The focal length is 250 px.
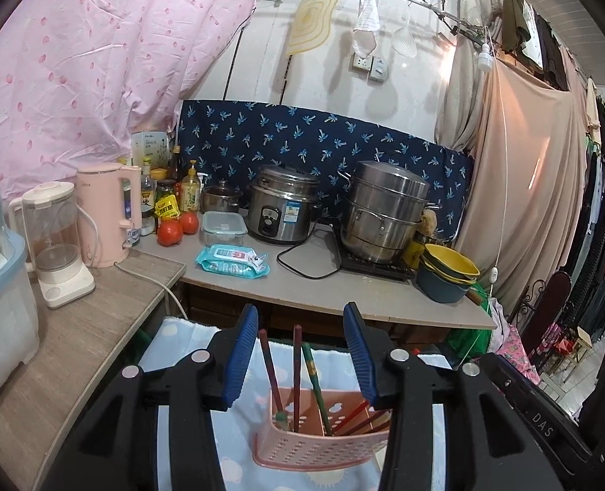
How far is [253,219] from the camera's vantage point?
34.07 inches

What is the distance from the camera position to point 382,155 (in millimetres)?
1013

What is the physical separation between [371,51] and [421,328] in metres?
1.087

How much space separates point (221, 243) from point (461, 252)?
1.091 meters

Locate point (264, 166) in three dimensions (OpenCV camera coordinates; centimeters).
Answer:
(-13.4, -28.4, 84.9)

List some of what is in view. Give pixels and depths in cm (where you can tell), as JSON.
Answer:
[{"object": "steel steamer pot", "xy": [383, 213], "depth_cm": 75.2}, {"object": "light blue patterned cloth", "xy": [187, 345], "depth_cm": 40.5}, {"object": "pink perforated utensil holder", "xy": [323, 445], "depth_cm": 20.3}, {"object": "pink kettle", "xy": [106, 213], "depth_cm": 43.8}, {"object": "blender", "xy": [58, 241]}, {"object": "rice cooker", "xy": [281, 209], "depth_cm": 82.6}]

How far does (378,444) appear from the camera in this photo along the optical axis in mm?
225

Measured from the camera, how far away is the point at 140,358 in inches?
14.08

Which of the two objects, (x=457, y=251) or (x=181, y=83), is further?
(x=457, y=251)

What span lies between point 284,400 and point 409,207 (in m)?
0.691

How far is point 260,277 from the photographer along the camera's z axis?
0.676 metres

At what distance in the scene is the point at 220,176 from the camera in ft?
3.666

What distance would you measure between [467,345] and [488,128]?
0.977 m

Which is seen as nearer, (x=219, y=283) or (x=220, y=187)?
(x=219, y=283)

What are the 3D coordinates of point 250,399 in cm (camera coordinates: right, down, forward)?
(-8.5, 25.6, 34.5)

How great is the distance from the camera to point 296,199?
831 millimetres

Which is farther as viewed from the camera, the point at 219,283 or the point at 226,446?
the point at 219,283

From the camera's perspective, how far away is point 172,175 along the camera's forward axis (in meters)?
0.901
